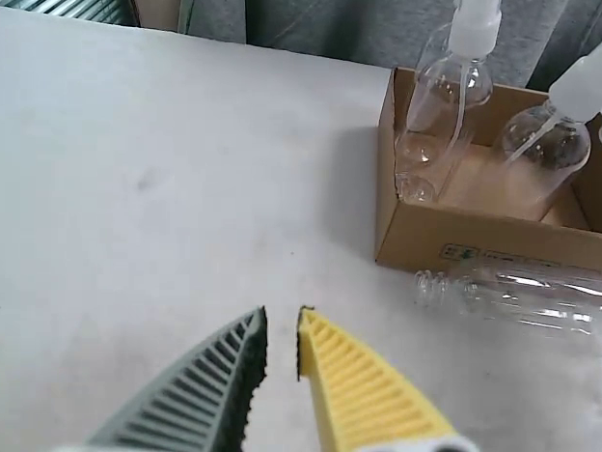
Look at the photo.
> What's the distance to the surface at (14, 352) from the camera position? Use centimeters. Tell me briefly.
The estimated depth of the surface at (14, 352) from the camera is 19.6 centimeters.
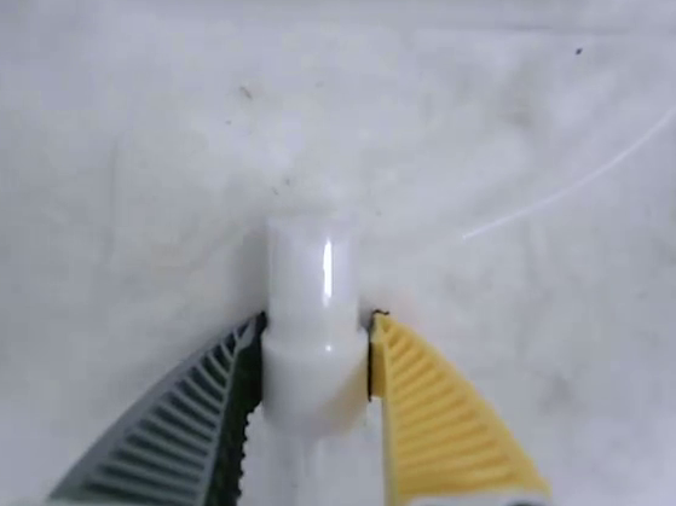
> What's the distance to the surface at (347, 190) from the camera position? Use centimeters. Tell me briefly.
The estimated depth of the surface at (347, 190) from the camera is 12.2 centimeters.
